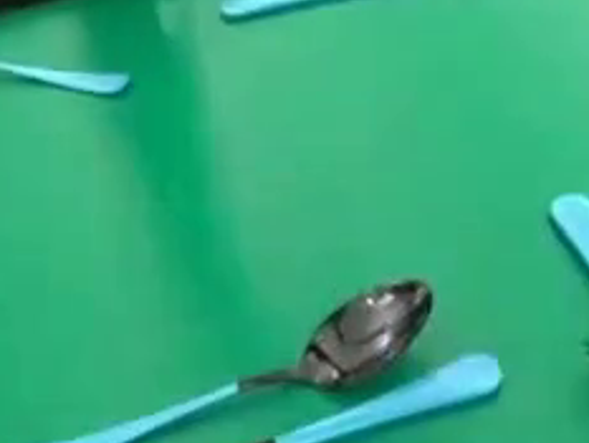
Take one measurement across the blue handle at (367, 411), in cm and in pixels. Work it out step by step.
True size ≈ 10.1 cm
Edge pixels: (277, 442), (500, 368)
Size in pixels = √((500 - 277)² + (442 - 368)²) = 235 px
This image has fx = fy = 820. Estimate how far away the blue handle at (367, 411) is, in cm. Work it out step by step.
Depth = focal length · true size / size in pixels = 820 · 10.1 / 235 = 35.2 cm
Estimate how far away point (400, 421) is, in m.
0.34
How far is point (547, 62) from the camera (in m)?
0.50
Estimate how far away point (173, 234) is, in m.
0.42
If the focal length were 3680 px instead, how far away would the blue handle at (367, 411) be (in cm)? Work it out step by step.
Depth = focal length · true size / size in pixels = 3680 · 10.1 / 235 = 158.2 cm
